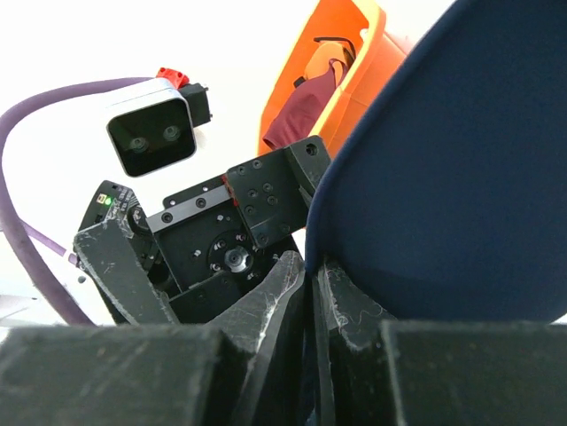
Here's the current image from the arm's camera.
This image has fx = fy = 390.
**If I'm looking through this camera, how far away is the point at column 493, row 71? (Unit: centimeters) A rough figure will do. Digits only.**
11

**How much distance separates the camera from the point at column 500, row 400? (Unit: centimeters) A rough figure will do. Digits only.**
3

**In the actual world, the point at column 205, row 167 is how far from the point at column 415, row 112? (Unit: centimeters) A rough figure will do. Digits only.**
72

